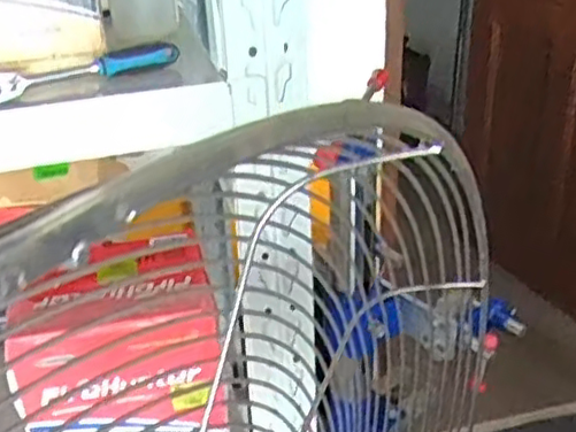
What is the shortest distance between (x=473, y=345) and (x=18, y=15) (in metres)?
0.78

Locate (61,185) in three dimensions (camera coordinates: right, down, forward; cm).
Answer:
(-30.3, -4.1, 98.7)

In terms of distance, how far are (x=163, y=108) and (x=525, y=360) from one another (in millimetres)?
1547

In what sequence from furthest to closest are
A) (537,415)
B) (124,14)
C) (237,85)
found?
(537,415), (124,14), (237,85)

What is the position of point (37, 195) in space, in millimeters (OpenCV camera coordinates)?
(-337, -27, 992)

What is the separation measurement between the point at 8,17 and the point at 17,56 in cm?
3.8

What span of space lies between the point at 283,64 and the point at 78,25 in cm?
20.4

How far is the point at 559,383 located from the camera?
2.00 metres

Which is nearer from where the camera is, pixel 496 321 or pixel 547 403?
pixel 496 321

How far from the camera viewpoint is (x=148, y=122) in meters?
0.82

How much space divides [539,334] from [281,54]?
1681 millimetres

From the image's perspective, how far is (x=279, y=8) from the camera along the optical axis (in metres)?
0.66

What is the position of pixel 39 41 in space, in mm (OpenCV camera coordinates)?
(-242, -170, 718)

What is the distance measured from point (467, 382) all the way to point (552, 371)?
998 millimetres

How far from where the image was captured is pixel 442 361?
1160 millimetres

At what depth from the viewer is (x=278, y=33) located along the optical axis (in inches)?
26.32

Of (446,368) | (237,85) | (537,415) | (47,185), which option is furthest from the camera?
(537,415)

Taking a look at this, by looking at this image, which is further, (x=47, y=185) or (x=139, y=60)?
(x=47, y=185)

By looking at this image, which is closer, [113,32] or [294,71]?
[294,71]

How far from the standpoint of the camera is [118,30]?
843 millimetres

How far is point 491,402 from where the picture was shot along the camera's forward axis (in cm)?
195.7

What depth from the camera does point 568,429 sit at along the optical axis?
77.48 inches

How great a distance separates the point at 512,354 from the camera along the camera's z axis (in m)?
2.02
